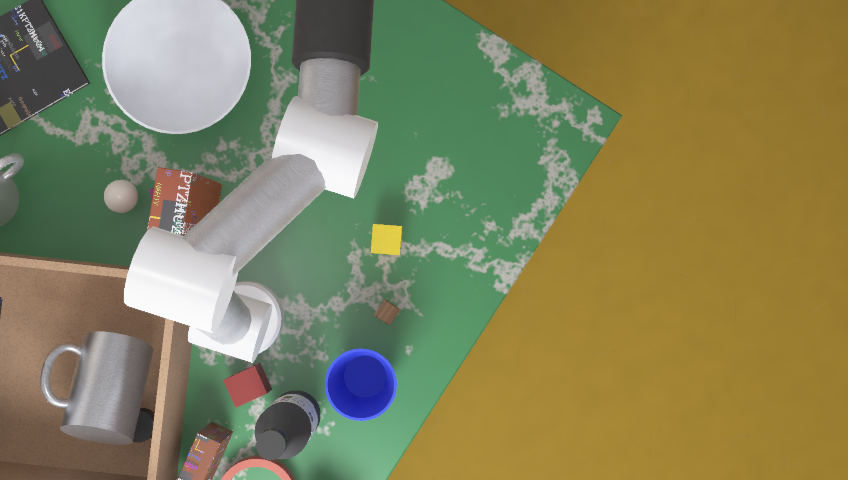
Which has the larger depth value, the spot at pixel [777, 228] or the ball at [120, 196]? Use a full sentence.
Of the spot at pixel [777, 228] and the ball at [120, 196], the camera is farther from the spot at pixel [777, 228].
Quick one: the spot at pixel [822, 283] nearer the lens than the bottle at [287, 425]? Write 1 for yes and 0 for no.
0
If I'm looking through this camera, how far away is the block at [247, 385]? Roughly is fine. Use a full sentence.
In this image, the depth of the block at [247, 385] is roughly 4 feet.
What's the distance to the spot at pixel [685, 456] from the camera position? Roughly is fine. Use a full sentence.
The spot at pixel [685, 456] appears at a camera distance of 7 feet.
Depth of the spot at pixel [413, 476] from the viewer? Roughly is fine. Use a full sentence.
Relative to the camera, the spot at pixel [413, 476] sits at a depth of 7 feet.
